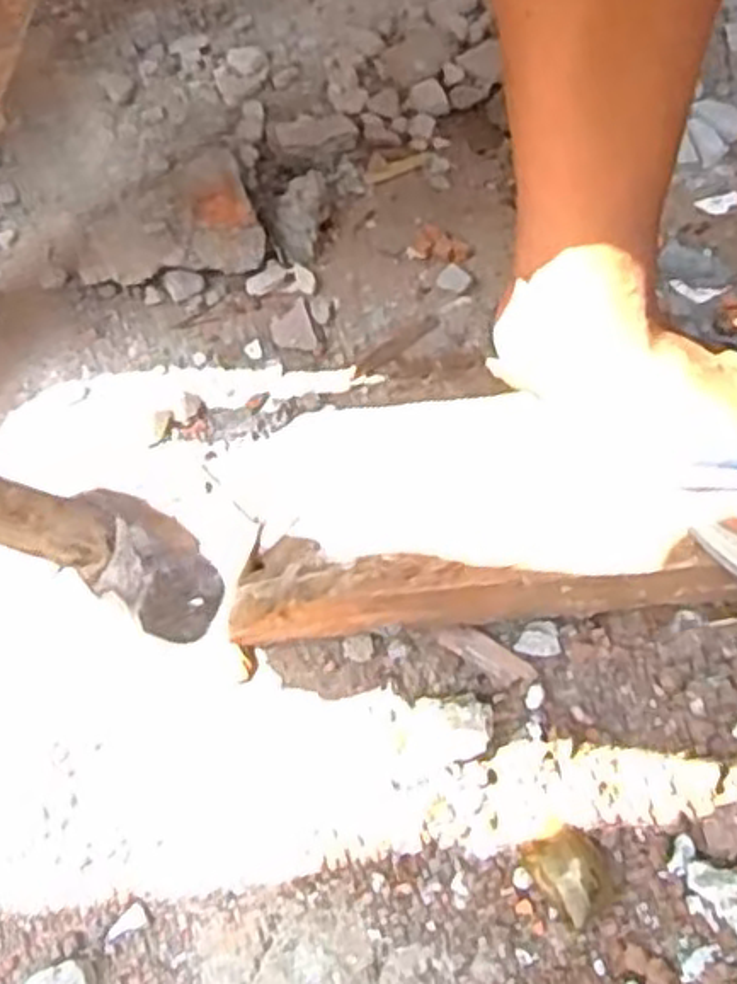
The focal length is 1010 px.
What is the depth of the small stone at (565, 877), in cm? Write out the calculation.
Opposite edges: (521, 844), (588, 922)
Real size ≈ 5.1 cm
Size in pixels = √((588 - 521)² + (922 - 844)²) = 103 px
Distance from the camera = focal length × real size / size in pixels = 1010 × 5.1 / 103 = 50.0 cm
